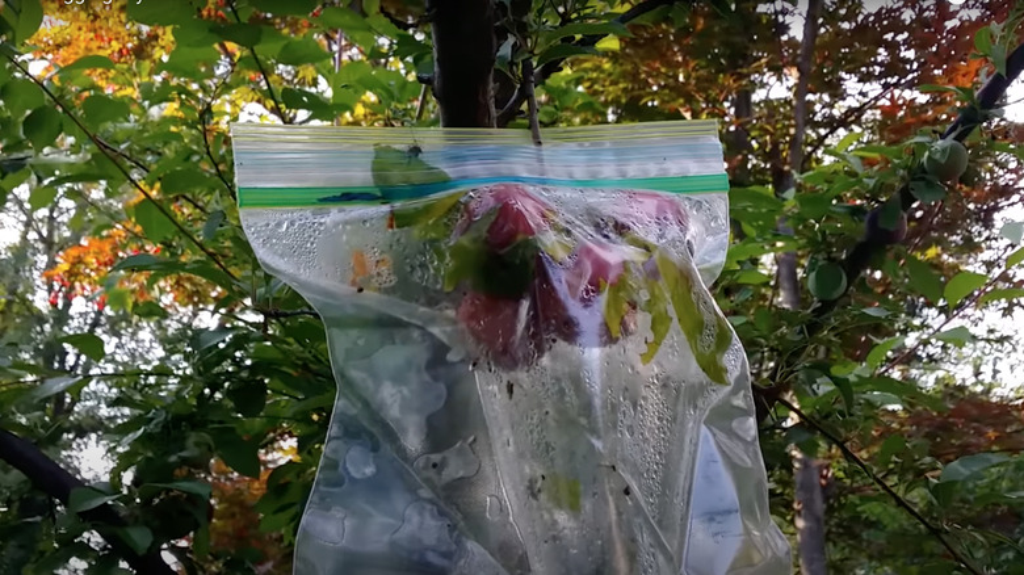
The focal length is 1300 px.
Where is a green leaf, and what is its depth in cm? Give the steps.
Location: (697, 317)
Edges: (663, 250), (727, 383)
Apparent size = √((727 − 663)² + (383 − 250)²) = 148 px
Real size ≈ 6.3 cm
Distance from the camera = focal length × real size ÷ apparent size = 1300 × 6.3 ÷ 148 = 55.3 cm
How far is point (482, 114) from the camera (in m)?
0.600
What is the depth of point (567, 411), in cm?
52.0
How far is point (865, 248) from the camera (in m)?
0.781
